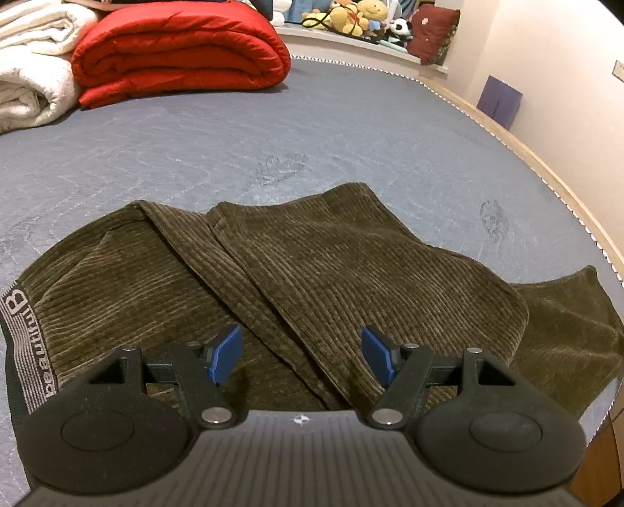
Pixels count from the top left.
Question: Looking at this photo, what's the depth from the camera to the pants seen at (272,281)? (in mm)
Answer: about 233mm

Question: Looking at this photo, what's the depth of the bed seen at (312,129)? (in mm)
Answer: about 576mm

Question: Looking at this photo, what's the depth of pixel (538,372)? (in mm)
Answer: about 251mm

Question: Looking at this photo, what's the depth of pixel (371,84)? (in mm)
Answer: about 977mm

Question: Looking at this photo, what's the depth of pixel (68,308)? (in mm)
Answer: about 210mm

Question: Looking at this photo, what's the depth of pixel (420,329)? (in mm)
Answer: about 238mm

